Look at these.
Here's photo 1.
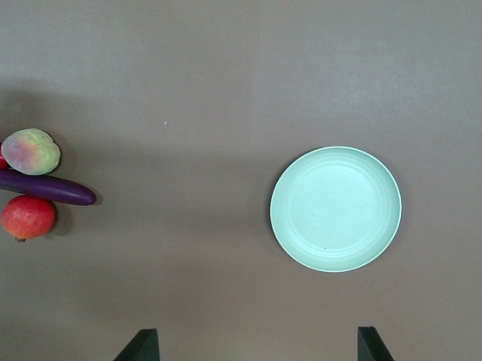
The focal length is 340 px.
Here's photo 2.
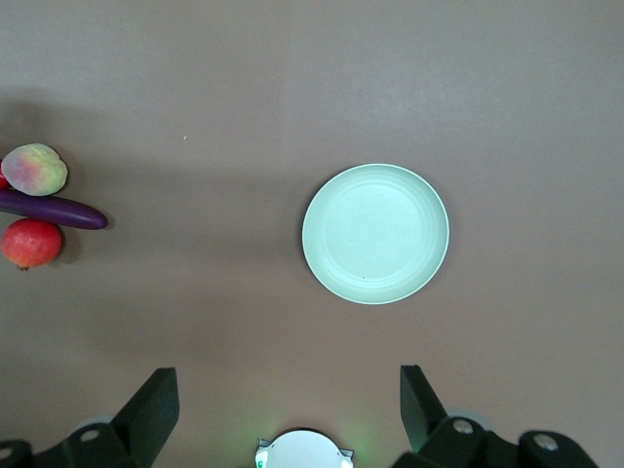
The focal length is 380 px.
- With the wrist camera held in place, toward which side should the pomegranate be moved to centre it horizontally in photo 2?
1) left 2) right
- 2
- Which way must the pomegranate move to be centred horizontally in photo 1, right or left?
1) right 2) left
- 1
